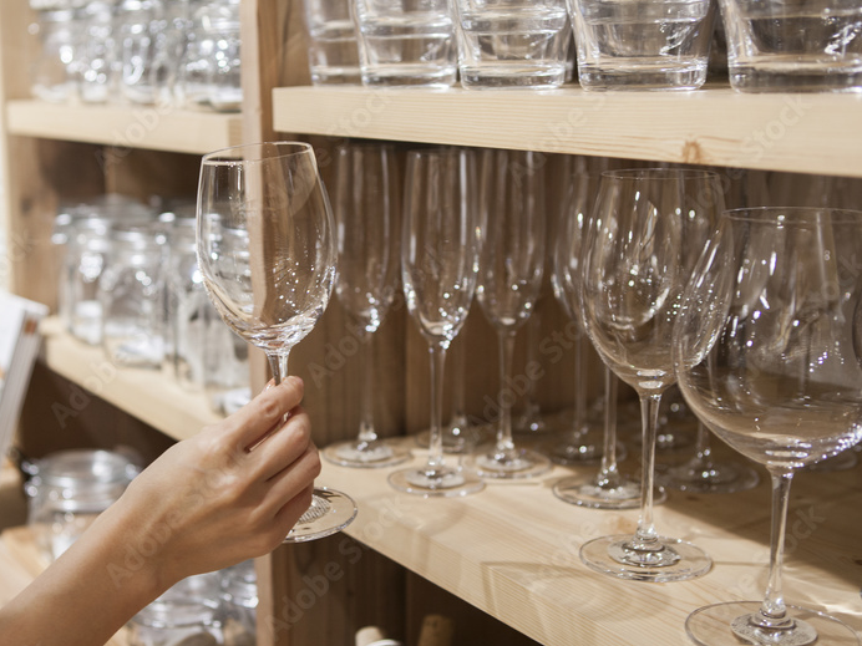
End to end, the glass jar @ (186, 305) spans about 12 centimetres.
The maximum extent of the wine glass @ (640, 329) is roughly 21 centimetres.
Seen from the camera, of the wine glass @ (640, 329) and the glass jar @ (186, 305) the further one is the glass jar.
